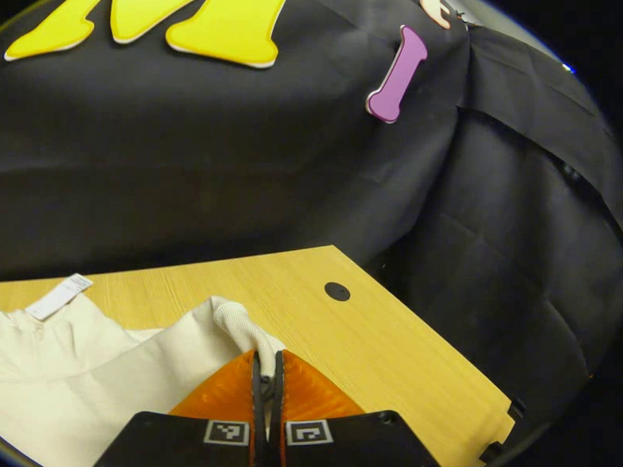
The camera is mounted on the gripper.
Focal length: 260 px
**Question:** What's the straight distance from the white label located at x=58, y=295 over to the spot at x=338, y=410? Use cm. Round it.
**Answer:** 36 cm.

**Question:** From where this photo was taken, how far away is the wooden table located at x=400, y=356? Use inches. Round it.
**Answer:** 14 in.

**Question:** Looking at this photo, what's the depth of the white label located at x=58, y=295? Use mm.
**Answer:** 196 mm.

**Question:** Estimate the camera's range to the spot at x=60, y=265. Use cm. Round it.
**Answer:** 23 cm.

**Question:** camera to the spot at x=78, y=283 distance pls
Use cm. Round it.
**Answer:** 24 cm.

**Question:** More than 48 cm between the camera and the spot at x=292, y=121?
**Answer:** No.

